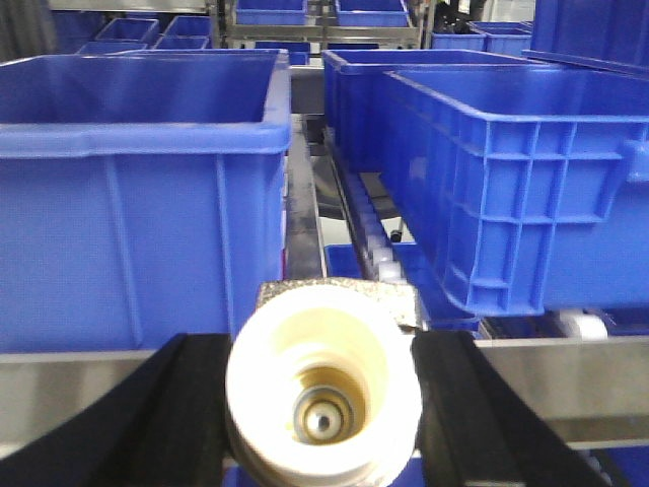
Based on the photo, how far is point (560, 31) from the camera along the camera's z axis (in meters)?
0.864

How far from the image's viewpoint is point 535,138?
35.4 centimetres

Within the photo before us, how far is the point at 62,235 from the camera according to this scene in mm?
317

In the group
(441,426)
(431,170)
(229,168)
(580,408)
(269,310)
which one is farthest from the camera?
(431,170)

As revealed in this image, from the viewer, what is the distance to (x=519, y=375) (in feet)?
1.230

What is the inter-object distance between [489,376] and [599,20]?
0.868 m

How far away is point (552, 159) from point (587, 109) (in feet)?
1.568

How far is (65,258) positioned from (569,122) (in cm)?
34.7

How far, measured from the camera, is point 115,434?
7.1cm

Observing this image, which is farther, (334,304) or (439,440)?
(334,304)

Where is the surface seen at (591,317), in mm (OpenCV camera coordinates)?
(237, 82, 434)

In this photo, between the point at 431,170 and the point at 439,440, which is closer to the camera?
the point at 439,440

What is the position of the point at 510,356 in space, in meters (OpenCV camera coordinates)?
(0.144, 0.100, 0.373)

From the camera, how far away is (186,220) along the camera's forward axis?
0.319 metres

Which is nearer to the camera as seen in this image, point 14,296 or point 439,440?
point 439,440

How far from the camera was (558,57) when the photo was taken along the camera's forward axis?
2.813 ft

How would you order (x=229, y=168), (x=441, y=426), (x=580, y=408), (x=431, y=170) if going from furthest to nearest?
(x=431, y=170) → (x=580, y=408) → (x=229, y=168) → (x=441, y=426)

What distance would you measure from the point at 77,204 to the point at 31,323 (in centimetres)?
10.2

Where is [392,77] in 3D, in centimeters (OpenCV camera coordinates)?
(9.9, -18.0, 63.2)

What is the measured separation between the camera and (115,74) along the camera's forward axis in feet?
2.313

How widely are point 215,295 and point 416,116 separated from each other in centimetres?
29.0

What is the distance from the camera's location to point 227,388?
3.60 inches
